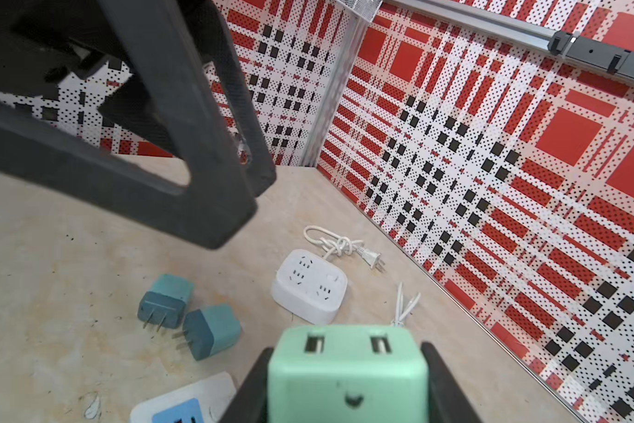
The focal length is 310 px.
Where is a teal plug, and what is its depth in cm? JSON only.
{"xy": [213, 329], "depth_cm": 32.0}
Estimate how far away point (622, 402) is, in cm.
49.0
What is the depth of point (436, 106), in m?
0.68
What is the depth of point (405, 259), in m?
0.67
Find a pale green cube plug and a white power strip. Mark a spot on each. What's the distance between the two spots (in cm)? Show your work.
Pale green cube plug: at (348, 422), depth ≈ 7.2 cm
White power strip: at (173, 422), depth ≈ 23.9 cm
Difference in the image plane ≈ 17.6 cm
Depth difference = 23.9 - 7.2 = 16.7 cm
Total distance = √(difference in the image plane² + depth difference²) = √(17.6² + 16.7²) = 24.3 cm
